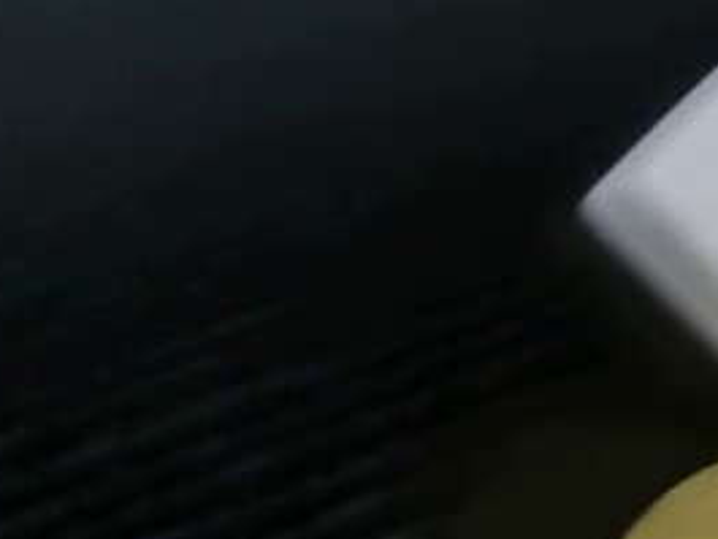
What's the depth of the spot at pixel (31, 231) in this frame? 248 mm
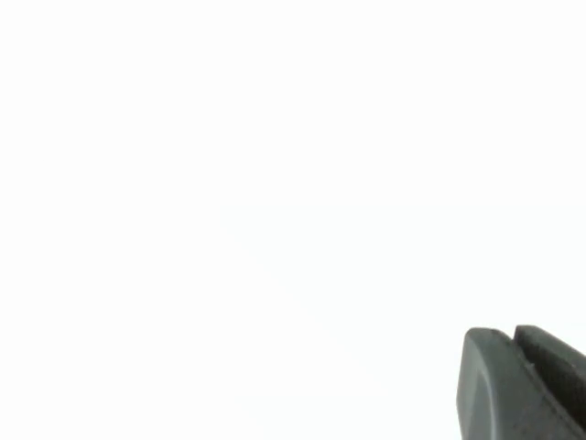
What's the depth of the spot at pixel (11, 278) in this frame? 498 mm
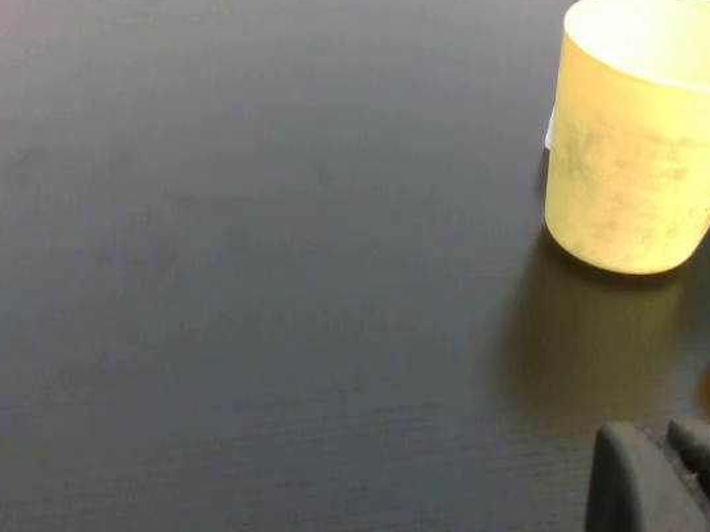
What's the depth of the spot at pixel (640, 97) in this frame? 260 mm
